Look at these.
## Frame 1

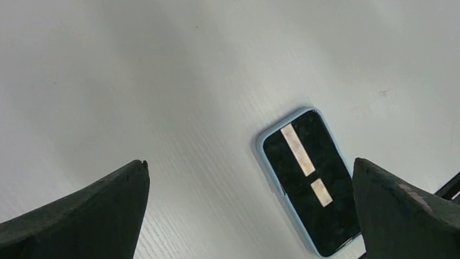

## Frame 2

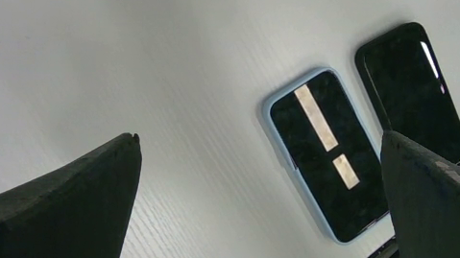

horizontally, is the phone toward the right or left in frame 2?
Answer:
right
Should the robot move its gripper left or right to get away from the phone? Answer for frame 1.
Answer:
left
